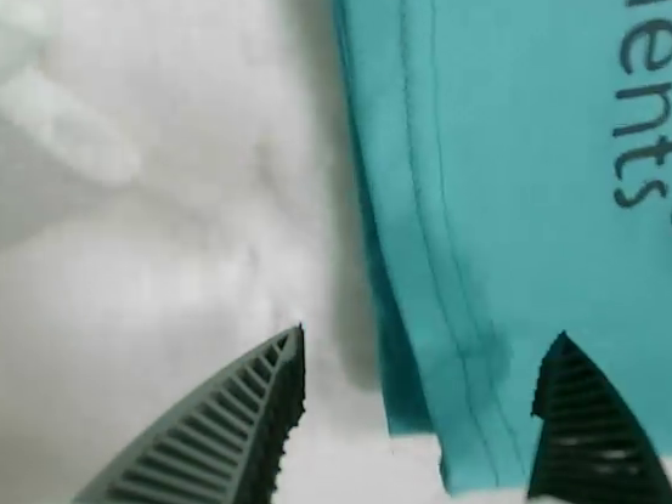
<question>Can you estimate how far pixel [548, 389] is from the teal shirt at [519, 132]?</question>
<answer>That's roughly 5.7 centimetres.</answer>
<question>Which is farther from the spot the photo was taken from, pixel [548, 389] or pixel [508, 163]?</question>
<answer>The more distant is pixel [508, 163].</answer>
<question>Tell me how far it is between pixel [508, 163] and pixel [416, 424].</question>
<answer>That's roughly 8.1 centimetres.</answer>
<question>Given the teal shirt at [519, 132] and pixel [168, 460], return the one farther from the camera.</question>
<answer>The farther one is the teal shirt at [519, 132].</answer>
<question>How far from the camera would you say pixel [493, 225] is?</question>
<answer>The depth is 13.5 centimetres.</answer>
<question>How distant is pixel [168, 460] from pixel [493, 225]?</question>
<answer>Just about 9.0 centimetres.</answer>
<question>How far is pixel [416, 424] from me, looking through this camera?</question>
<answer>The depth is 16.2 centimetres.</answer>
